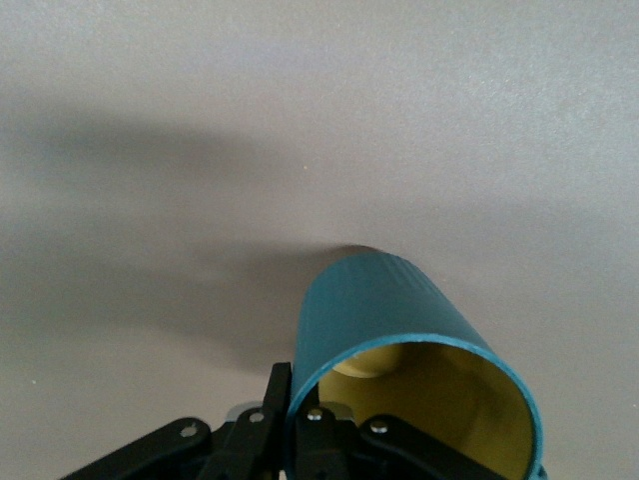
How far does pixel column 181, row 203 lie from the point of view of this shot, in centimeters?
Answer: 20.7
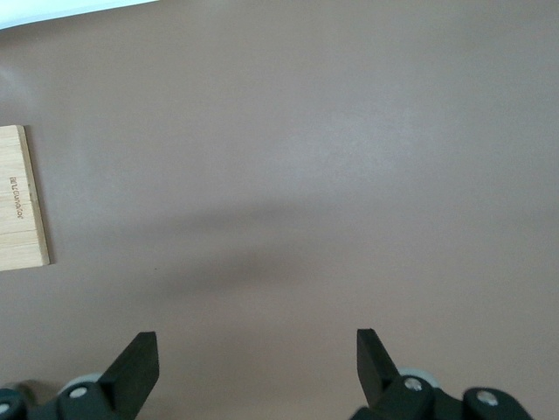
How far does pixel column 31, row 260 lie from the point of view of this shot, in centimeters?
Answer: 56.8
